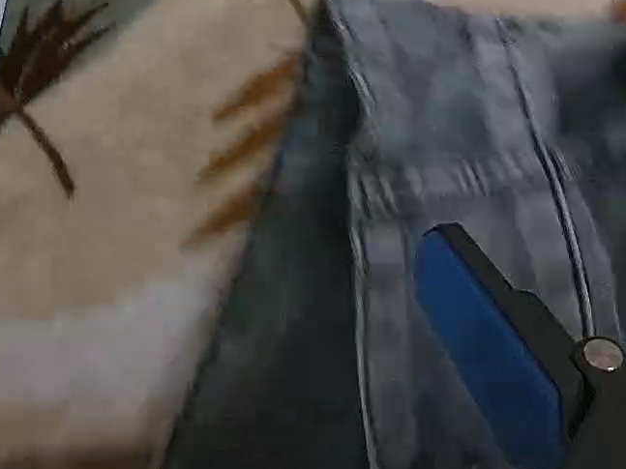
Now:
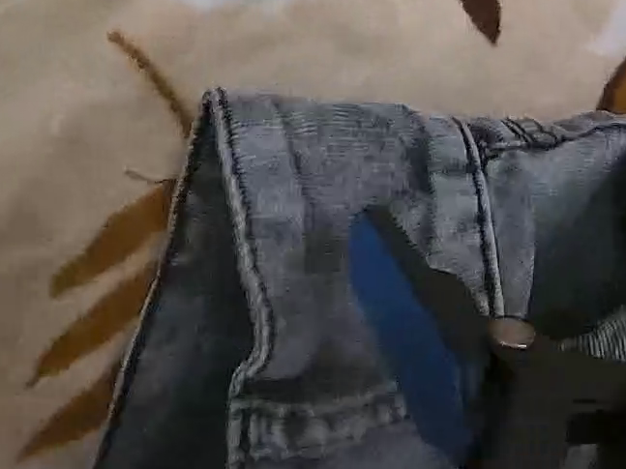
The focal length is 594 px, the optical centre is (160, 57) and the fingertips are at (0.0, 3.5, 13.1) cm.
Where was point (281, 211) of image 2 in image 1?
[379, 51]
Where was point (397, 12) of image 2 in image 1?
out of view
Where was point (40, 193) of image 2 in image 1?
[203, 58]
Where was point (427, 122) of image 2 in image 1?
[471, 15]
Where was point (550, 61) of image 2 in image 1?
out of view
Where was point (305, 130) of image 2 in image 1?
[389, 9]
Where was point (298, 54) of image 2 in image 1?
out of view
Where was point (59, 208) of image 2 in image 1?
[218, 67]
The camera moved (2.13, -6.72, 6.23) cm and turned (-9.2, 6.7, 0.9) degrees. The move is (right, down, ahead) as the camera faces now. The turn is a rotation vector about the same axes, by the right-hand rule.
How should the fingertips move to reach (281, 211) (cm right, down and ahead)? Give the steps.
Same point in image 1: (379, 51)
Lens distortion: small
Corrected for the turn = (379, 51) rotated by (9.2, -6.7, -0.9) degrees = (305, -46)
Disparity in y = -46 - 211 = -257 px
Pixels from centre = -46 - 57 = -103 px
Depth = (focal length * move down - pixels from centre * move ahead) / disparity = (594 * (-6.72) - (-103) * 6.23) / (-257) = (-3991.68 - (-641.69)) / (-257) = -3349.99 / (-257) = 13.0 cm
Right of the camera ≈ 2.8 cm
Down from the camera ≈ 3.5 cm
From the fingertips = (right, down, depth) - fingertips = (2.8, 3.5, 13.0) - (0.0, 3.5, 13.1) = (2.8, 0.0, -0.1) cm
Would the fingertips close on that exact spot? maybe
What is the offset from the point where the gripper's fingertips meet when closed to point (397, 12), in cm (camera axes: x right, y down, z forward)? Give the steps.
Same point in image 1: out of view, so can't triangulate
Depth ≈ 16.8 cm
Right of the camera ≈ 7.1 cm
Down from the camera ≈ -1.4 cm
From the fingertips = (right, down, depth) - fingertips = (7.1, -1.4, 16.8) - (0.0, 3.5, 13.1) = (7.1, -4.9, 3.7) cm
Would the fingertips close on that exact spot? no
